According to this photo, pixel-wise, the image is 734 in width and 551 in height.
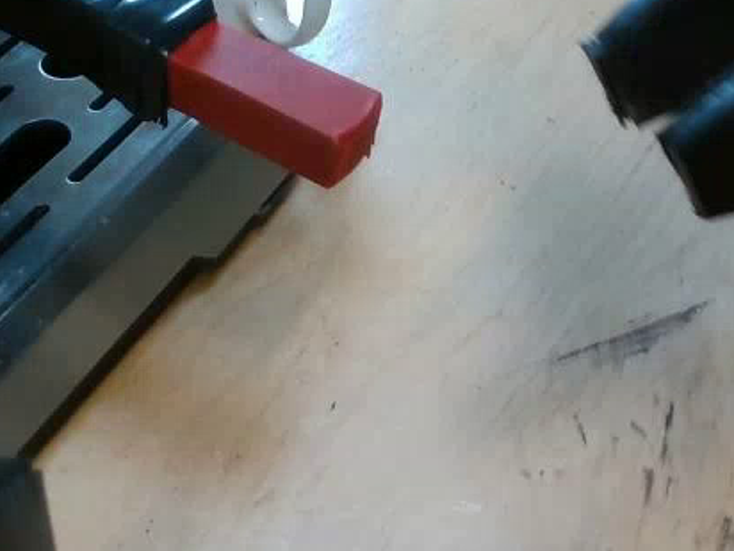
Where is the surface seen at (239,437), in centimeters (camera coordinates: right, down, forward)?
(-4.2, 5.4, 36.0)

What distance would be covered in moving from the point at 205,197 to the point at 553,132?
0.562 ft

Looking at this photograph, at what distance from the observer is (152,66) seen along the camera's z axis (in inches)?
9.73

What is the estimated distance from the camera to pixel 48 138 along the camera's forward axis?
14.80 inches

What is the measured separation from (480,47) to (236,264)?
179 millimetres

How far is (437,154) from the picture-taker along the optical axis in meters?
0.460

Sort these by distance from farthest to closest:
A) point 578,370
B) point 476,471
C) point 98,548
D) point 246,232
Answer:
point 246,232 → point 578,370 → point 476,471 → point 98,548

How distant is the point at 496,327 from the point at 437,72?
15.3 centimetres

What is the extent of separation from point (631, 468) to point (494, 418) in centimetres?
4.8

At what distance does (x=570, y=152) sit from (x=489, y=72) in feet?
0.207

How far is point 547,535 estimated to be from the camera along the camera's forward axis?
0.340m

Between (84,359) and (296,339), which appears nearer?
(84,359)

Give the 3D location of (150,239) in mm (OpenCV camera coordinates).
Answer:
(-71, -12, 357)

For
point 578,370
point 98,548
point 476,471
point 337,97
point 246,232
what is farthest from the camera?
point 246,232

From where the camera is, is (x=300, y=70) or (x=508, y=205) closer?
(x=300, y=70)

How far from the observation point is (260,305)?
0.399 m

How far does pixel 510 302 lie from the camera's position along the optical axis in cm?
40.5

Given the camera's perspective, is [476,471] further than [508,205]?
No

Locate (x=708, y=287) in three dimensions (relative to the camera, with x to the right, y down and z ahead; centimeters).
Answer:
(13.1, 0.5, 41.4)

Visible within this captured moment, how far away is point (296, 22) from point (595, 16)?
0.484 feet

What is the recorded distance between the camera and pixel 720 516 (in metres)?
0.347

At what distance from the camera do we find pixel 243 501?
0.344 metres

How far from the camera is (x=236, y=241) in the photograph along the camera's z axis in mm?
420
